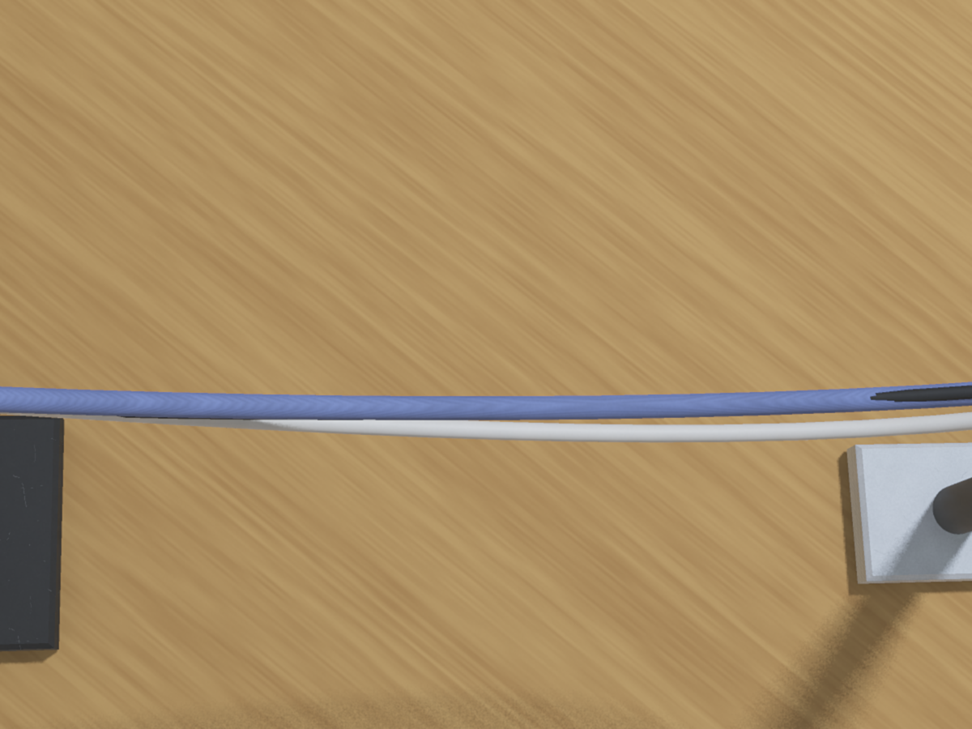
Depth-wise, of the point at (184, 378) and the point at (612, 435), the nearer is the point at (612, 435).
From where the picture was taken, the point at (138, 494) is about 63.6cm away.
The z-distance from the camera to the point at (795, 663) is 64.6cm.
